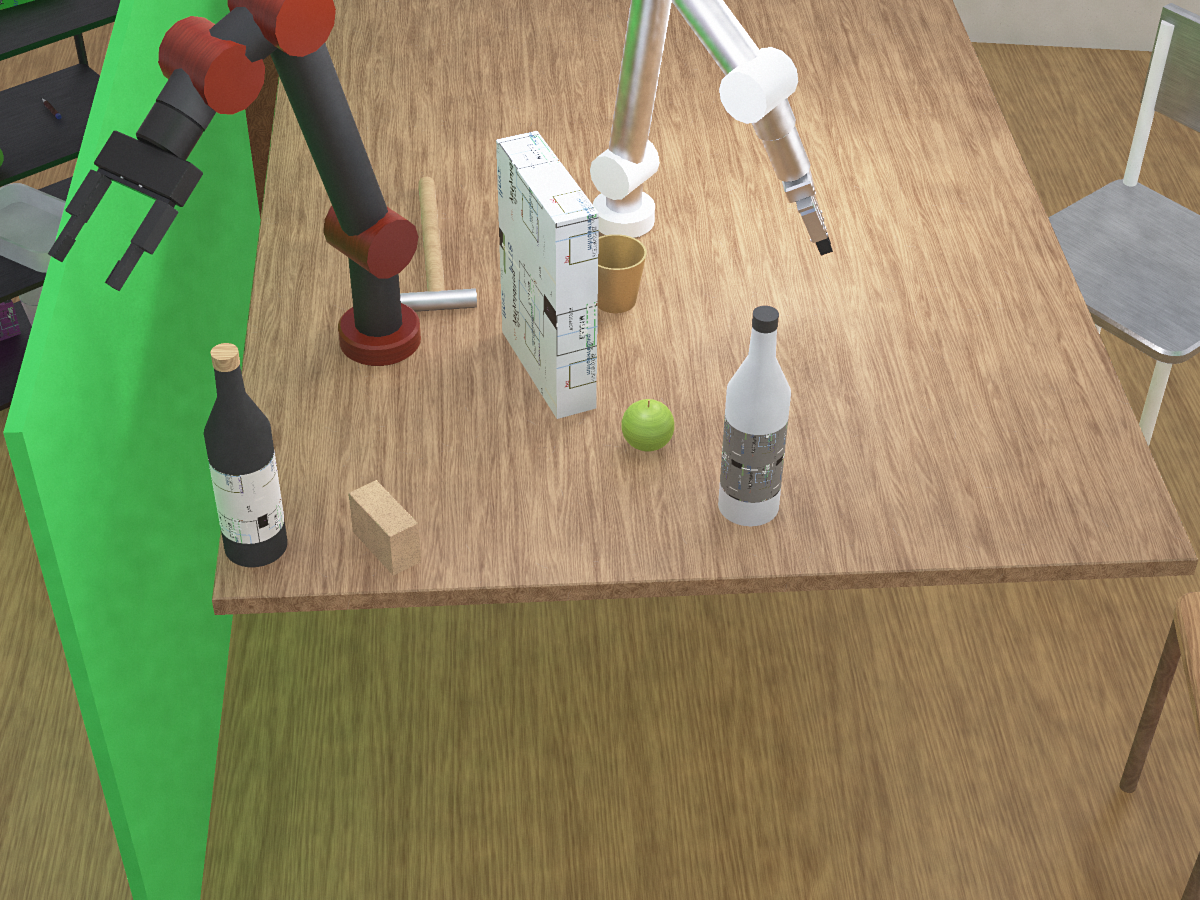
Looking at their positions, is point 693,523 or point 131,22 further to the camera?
point 131,22

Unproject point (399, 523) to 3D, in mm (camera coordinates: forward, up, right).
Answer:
(2134, -87, -236)

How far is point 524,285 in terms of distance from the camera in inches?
92.77

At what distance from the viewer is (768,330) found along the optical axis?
80.98 inches

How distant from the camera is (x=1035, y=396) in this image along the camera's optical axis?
2.423 meters

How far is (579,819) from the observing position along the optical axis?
9.986 ft

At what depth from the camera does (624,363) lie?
246.6 cm

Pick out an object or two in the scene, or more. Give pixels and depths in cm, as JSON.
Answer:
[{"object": "cup", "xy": [619, 272], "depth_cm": 248.8}, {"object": "hammer", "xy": [435, 262], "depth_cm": 259.2}]

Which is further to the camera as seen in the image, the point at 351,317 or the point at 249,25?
the point at 351,317

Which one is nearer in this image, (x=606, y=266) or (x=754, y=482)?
(x=754, y=482)

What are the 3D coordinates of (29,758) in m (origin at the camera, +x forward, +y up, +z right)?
(3.127, -0.533, -0.986)

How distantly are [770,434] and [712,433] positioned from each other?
0.232 m

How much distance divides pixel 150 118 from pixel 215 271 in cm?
127.0

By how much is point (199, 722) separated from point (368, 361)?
0.847 metres

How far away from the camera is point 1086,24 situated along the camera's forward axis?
4.957 meters

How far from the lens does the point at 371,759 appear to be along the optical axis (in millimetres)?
3134

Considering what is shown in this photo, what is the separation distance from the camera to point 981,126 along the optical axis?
2.929 m

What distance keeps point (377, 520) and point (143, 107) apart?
0.902 meters
